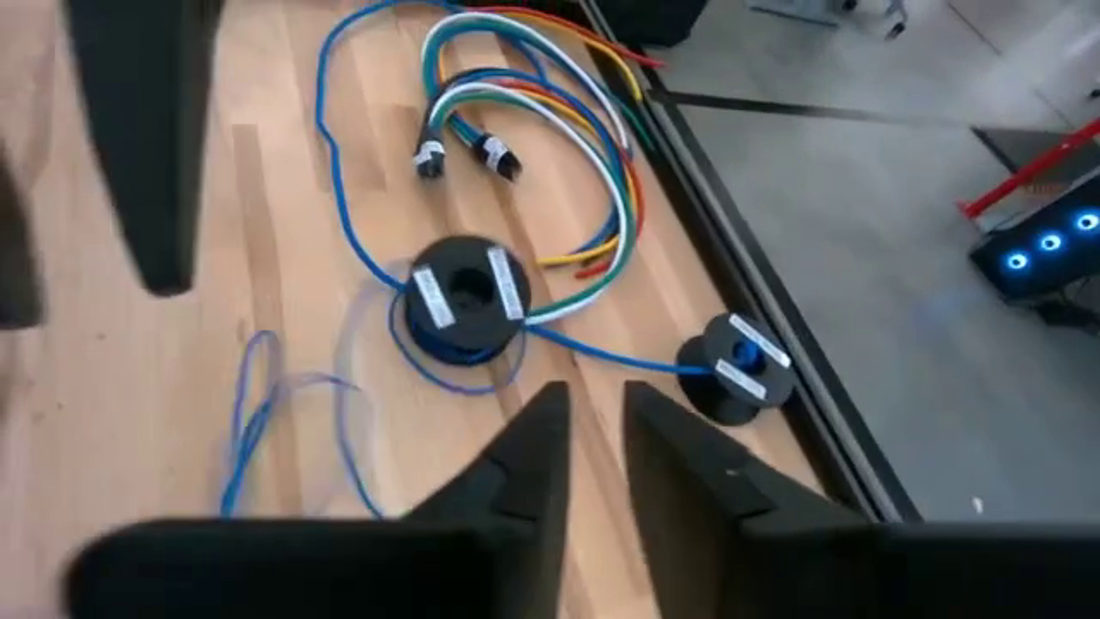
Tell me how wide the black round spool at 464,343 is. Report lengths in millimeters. about 68 mm
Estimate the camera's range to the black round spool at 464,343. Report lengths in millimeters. about 293 mm
